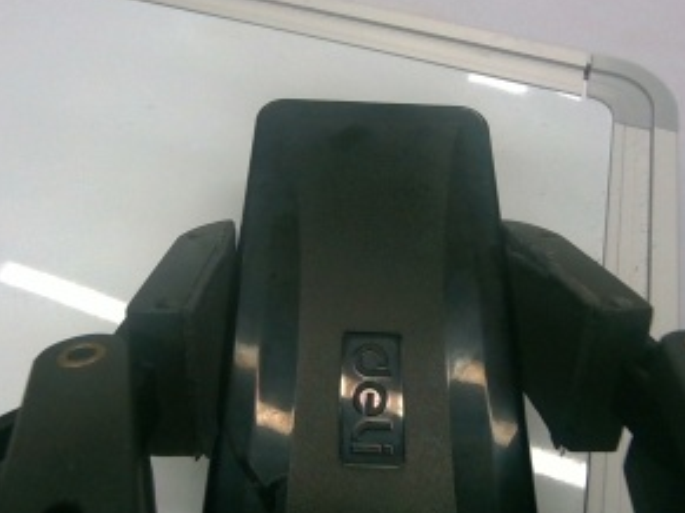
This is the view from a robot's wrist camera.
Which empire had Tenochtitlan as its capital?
Tenochtitlan was the capital of the Aztec Empire.
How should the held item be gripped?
Firmly by its two long sides.
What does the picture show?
A dark gripper holds a black, rounded-corner object marked "deli" in front of a glossy whiteboard with a pale frame.
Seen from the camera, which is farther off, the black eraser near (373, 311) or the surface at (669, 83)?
the surface at (669, 83)
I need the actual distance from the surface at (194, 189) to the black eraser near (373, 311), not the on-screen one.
74 millimetres
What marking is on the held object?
It has the word "deli" in raised letters inside a recessed rectangle.
